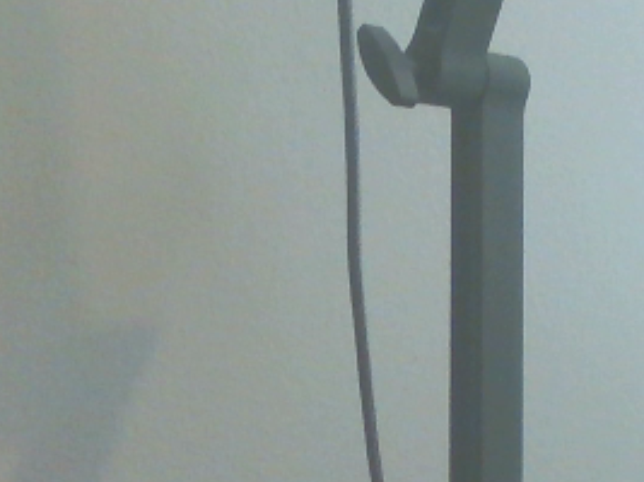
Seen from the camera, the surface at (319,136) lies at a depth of 687 mm.
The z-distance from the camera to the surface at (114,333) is 632 mm.
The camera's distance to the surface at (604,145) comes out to 776 mm.
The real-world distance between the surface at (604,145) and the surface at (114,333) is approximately 293 mm.
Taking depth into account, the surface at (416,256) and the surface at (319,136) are 81 mm apart.
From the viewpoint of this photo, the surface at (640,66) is 780 mm away.
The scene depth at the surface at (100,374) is 629 mm.
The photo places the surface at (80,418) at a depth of 626 mm.
